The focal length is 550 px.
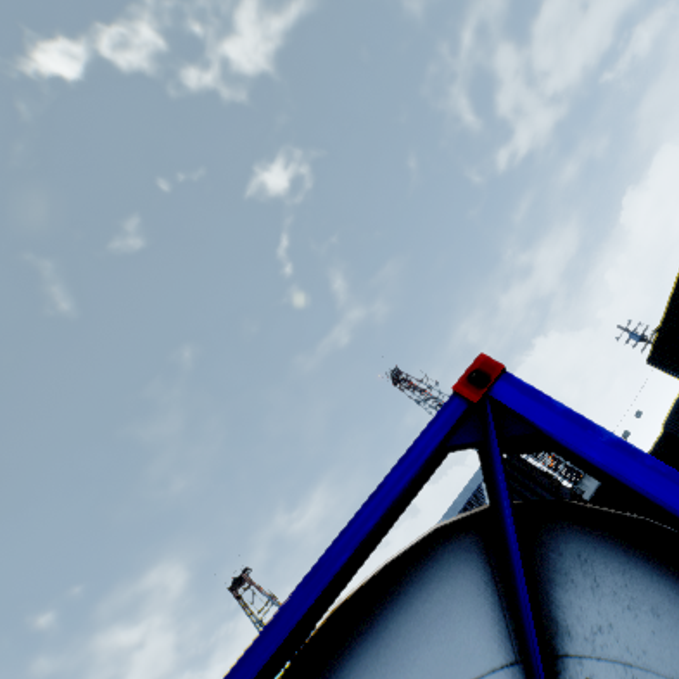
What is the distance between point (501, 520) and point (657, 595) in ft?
1.98

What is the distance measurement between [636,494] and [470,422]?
2.30 ft

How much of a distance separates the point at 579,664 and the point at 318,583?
3.14 feet

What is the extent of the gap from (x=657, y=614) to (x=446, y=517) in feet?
4.37

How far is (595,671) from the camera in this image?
1744mm

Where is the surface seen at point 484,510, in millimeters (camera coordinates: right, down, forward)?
(634, 738, 2300)

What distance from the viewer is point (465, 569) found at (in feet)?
6.98

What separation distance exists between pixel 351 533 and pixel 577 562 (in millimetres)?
876

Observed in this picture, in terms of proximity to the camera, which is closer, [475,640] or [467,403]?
[475,640]

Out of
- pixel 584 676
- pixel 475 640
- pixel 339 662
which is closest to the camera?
pixel 584 676

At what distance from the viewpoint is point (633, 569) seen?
6.36ft

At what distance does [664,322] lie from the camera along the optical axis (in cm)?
2827

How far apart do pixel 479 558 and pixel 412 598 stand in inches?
12.0

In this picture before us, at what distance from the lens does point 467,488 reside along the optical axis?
3092mm

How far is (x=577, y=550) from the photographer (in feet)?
6.68

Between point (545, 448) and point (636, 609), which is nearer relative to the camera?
point (636, 609)

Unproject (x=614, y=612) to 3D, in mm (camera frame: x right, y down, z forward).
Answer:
(985, 977, 1848)

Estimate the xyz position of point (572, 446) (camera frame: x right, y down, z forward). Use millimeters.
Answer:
(928, 427, 2068)

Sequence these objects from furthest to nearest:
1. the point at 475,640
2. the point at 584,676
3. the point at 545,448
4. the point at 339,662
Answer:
the point at 545,448
the point at 339,662
the point at 475,640
the point at 584,676

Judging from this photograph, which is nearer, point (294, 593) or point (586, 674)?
point (586, 674)

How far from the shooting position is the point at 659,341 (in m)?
29.7

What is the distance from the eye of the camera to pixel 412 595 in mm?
2149

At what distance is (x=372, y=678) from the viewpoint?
6.58 ft
